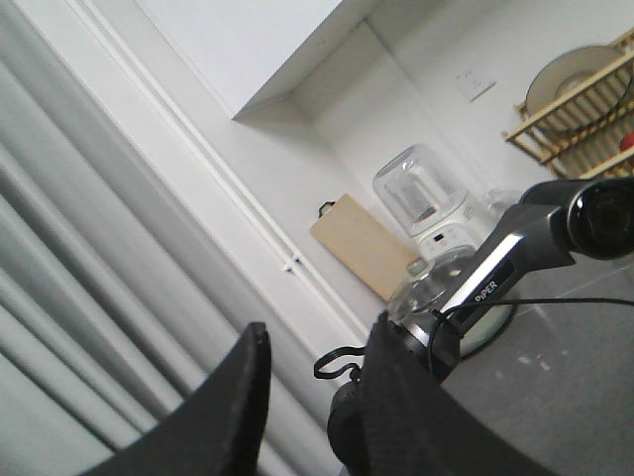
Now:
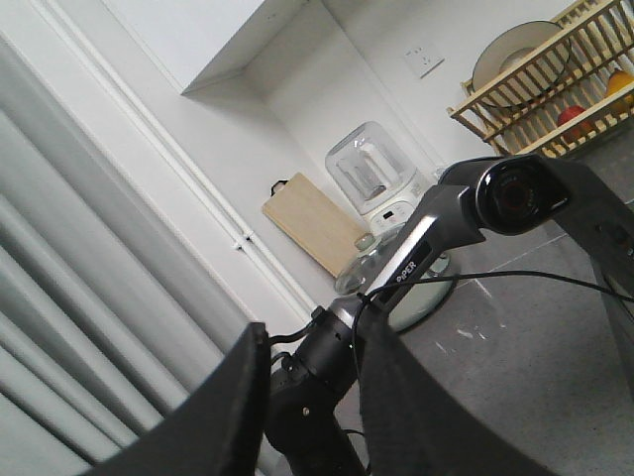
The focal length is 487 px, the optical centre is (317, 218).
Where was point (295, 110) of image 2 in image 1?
[342, 133]
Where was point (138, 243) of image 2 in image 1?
[194, 265]
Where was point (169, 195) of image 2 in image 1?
[224, 218]
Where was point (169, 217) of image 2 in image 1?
[224, 240]
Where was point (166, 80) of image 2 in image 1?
[219, 106]
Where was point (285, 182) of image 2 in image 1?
[332, 204]
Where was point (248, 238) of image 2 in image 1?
[297, 260]
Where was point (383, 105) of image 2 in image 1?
[432, 128]
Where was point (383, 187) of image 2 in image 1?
[433, 210]
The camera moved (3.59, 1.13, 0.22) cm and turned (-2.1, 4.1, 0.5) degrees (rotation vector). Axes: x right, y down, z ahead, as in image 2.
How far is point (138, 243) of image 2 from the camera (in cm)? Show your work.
Match in image 1: (194, 265)
Lens distortion: small
Corrected for the turn = (194, 265) rotated by (2.1, -4.1, -0.5) degrees = (157, 249)
Parallax in x = 157 − 138 = 19 px
Pixels from centre = 157 − 317 = -160 px
Depth = (focal length × move right − pixels from centre × move ahead) ÷ parallax = (487 × 3.59 − (-160) × 0.22) ÷ 19 = (1748.33 − (-35.2)) ÷ 19 = 1783.53 ÷ 19 = 93.9 cm
